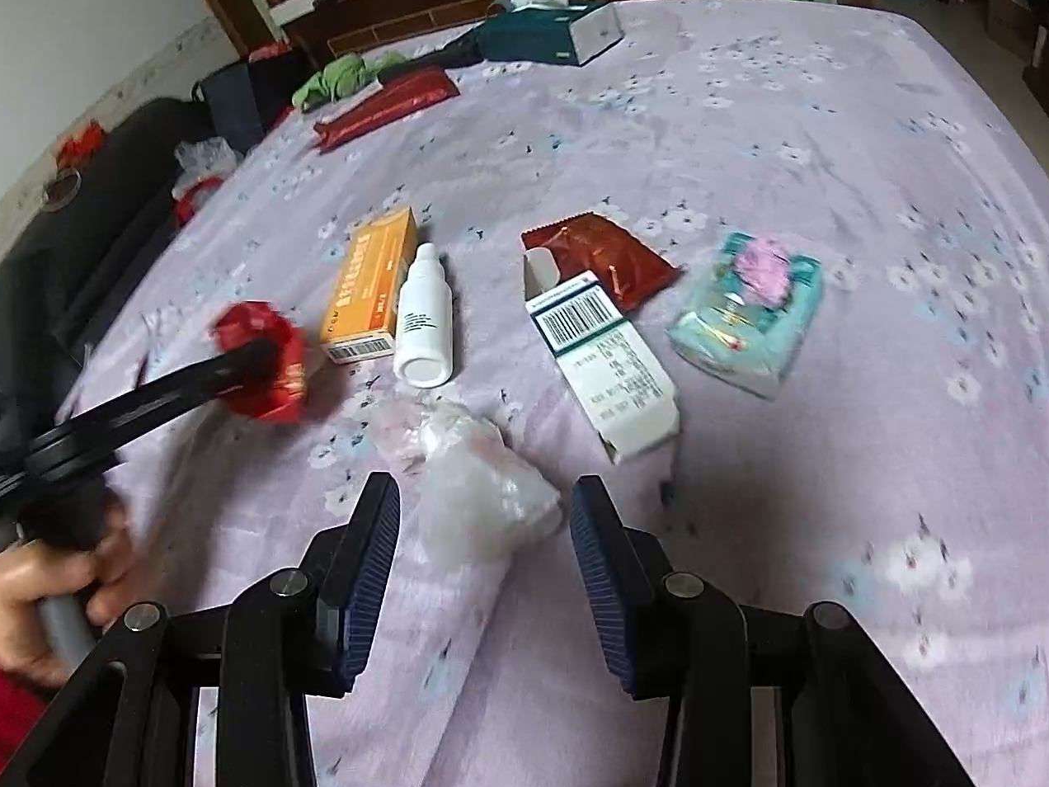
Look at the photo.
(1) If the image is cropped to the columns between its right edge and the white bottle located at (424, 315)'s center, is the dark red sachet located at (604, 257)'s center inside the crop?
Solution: Yes.
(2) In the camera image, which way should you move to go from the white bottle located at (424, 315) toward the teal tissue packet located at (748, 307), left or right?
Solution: Right.
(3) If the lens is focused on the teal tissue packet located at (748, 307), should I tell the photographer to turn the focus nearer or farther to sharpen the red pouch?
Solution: Farther.
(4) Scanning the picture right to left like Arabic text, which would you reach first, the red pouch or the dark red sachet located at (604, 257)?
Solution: The dark red sachet.
